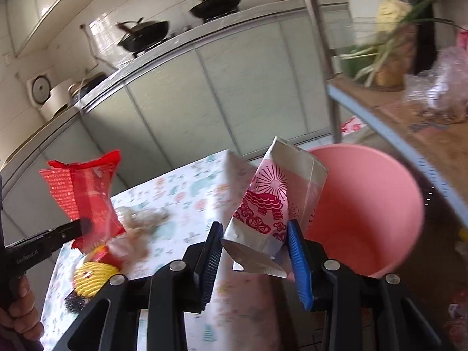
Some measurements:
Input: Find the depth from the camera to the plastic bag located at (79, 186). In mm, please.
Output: About 146 mm.
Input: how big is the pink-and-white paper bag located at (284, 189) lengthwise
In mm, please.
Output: About 89 mm.
